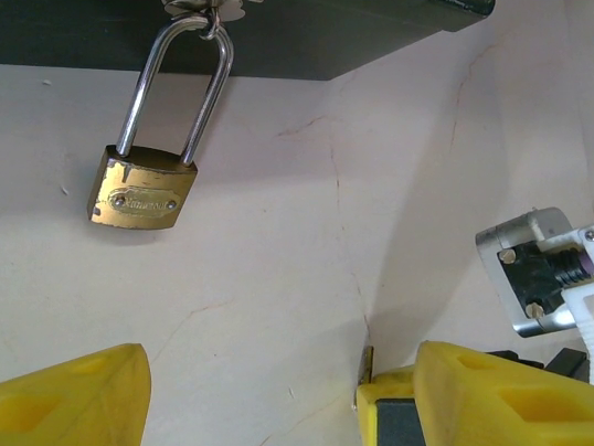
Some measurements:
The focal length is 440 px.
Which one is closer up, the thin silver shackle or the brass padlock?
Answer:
thin silver shackle
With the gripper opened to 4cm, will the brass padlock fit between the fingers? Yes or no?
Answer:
yes
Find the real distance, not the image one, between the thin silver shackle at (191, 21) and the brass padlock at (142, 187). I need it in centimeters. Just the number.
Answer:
5.2
